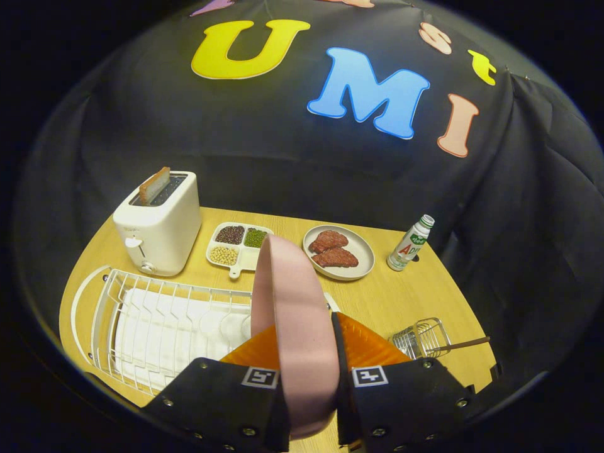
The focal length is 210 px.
Judge whether the small bottle at [411, 242] lies more than 10 inches away from the camera. Answer in JSON.
Answer: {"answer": true}
the depth at the wooden table at [406, 296]? [inches] Answer in JSON.
Answer: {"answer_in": 18.2}
Could you estimate how far the spot at pixel [321, 323] is from the camera? [inches] Answer in JSON.
Answer: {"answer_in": 3.4}
What's the camera depth reading for the pink plate at [294, 314]? [inches] Answer in JSON.
Answer: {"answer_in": 3.3}
Camera-to-spot at pixel [394, 175] range? [inches] Answer in JSON.
Answer: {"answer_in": 26.2}
What's the distance from my viewpoint to the white toaster at [158, 229]? [inches] Answer in JSON.
Answer: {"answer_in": 11.5}
How distant is the spot at pixel [148, 210] from the white toaster at [158, 229]? [inches] Answer in JSON.
Answer: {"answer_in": 1.8}
